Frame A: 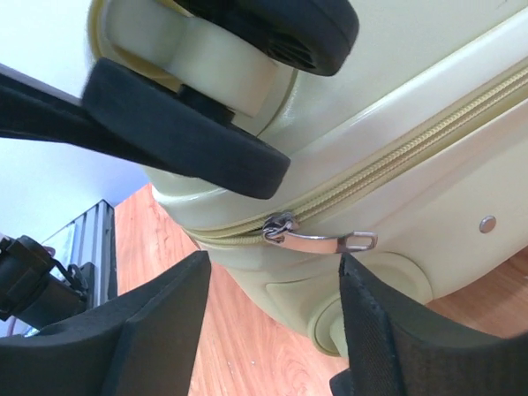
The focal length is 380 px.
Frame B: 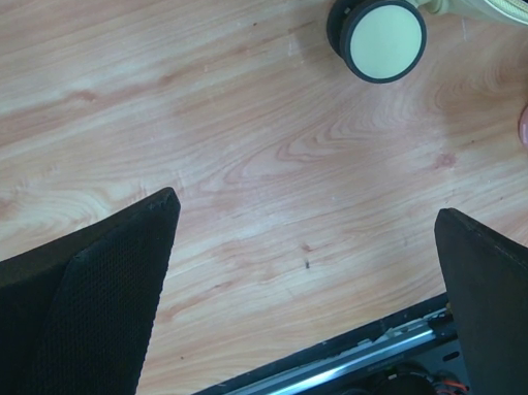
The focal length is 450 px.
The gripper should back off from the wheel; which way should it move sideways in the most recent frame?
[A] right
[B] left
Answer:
B
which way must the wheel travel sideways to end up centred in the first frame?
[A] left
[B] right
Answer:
B
